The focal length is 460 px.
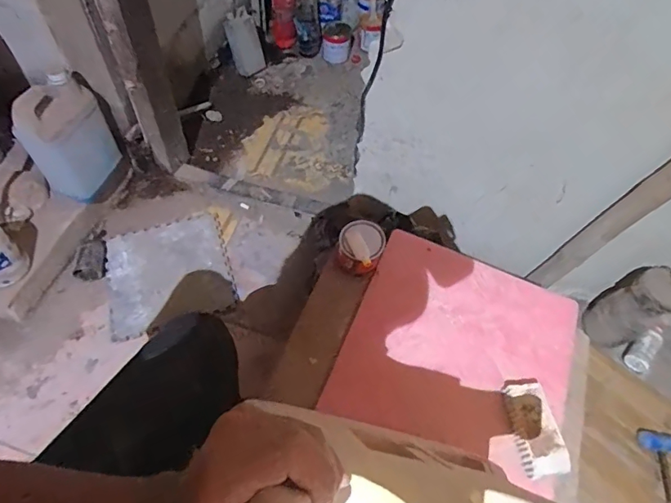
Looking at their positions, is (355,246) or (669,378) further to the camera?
(669,378)

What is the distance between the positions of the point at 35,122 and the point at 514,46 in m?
0.980

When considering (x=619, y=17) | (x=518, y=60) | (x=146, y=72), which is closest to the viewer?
(x=619, y=17)

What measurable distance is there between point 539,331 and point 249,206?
0.836m

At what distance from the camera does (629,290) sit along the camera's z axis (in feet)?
3.390

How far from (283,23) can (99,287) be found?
3.573ft

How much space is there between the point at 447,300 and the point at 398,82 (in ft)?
1.340

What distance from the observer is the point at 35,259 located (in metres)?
1.145

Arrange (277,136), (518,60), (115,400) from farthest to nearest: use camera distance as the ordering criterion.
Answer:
(277,136), (518,60), (115,400)

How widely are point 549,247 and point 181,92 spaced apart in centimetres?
116.5

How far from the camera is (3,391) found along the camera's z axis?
1.046 meters

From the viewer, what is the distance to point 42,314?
3.754ft

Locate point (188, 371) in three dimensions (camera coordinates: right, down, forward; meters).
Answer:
(-0.186, 0.149, 0.598)

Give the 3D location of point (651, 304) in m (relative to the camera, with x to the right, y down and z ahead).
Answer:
(0.671, 0.110, 1.011)

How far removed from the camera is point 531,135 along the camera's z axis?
886 mm

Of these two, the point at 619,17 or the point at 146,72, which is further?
the point at 146,72

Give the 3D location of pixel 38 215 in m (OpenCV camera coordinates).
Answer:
(-0.744, -0.092, 1.148)

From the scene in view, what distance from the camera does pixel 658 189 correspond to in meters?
0.833

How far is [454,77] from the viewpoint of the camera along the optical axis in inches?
32.11

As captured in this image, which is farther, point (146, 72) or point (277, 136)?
point (277, 136)

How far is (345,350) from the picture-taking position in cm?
73.4

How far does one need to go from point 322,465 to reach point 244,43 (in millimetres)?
1581

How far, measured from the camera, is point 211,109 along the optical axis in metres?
1.445
